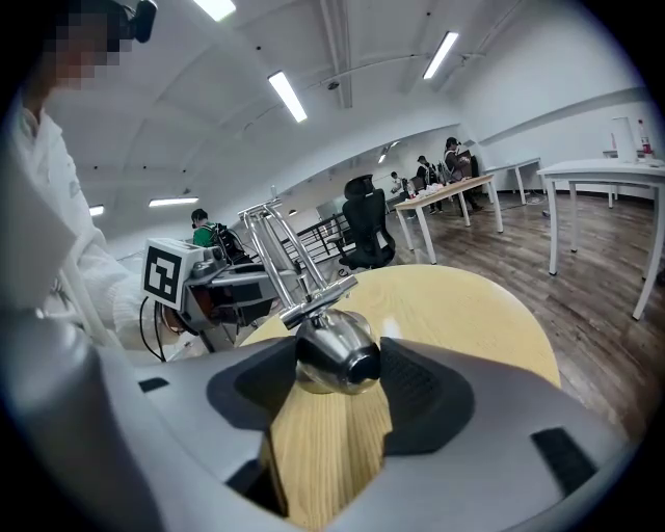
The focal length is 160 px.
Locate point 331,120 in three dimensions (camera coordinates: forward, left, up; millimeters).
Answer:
(3017, 75, 3410)

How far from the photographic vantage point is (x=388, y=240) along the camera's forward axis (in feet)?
4.850

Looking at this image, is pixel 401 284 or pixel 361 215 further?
pixel 361 215

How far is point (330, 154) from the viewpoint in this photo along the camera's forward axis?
334.4cm

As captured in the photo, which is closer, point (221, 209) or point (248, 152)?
point (248, 152)

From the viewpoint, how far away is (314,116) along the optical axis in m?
2.996

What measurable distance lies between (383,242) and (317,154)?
3219mm

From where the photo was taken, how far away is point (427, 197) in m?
1.430

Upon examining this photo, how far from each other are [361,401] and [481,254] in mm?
1940

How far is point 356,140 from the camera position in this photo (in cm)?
317.8

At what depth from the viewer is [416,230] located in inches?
123.72

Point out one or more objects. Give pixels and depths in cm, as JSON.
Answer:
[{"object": "table", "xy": [457, 302], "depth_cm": 22.0}]

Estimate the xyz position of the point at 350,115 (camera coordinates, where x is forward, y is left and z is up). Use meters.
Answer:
(2.949, -0.373, 3.498)

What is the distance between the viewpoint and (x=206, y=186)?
3684mm

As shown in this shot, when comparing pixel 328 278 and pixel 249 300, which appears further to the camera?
pixel 328 278

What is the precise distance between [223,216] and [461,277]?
5505 mm

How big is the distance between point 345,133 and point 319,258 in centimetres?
335.3

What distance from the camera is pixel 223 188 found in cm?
377.6
